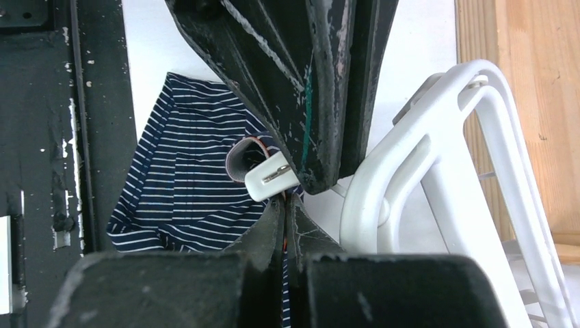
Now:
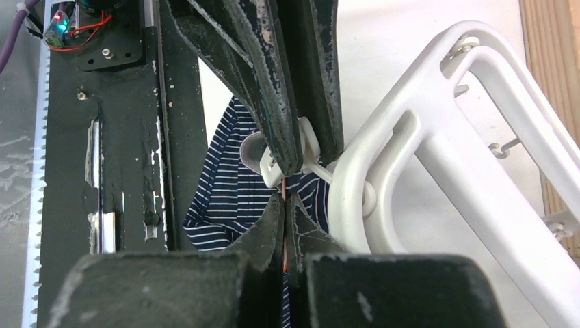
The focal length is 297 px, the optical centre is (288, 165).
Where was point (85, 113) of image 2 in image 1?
out of view
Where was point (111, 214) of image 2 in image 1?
[6, 217]
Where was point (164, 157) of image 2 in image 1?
[80, 149]
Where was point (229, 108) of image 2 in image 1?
[163, 93]
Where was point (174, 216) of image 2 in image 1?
[93, 219]
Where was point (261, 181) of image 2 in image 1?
[202, 179]
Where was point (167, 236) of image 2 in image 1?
[83, 243]
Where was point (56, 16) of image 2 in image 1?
out of view
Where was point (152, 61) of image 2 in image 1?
[63, 28]
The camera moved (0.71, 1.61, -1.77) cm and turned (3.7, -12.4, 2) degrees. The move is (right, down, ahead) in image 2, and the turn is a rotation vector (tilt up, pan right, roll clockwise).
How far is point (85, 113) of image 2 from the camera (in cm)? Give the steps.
Same point in image 1: out of view, so can't triangulate
Depth ~ 30.3 cm
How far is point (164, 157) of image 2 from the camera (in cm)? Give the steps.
Same point in image 1: (80, 149)
Lens distortion: small
Without the rotation = (80, 149) rotated by (-3.7, 12.4, -2) degrees = (164, 174)
Disparity in y = 174 - 157 = 17 px
Pixels from centre = 174 - 165 = 9 px
Depth = (focal length * move down - pixels from centre * move ahead) / disparity = (297 * 1.61 - 9 * (-1.77)) / 17 = (478.17 - (-15.93)) / 17 = 494.1 / 17 = 29.1 cm
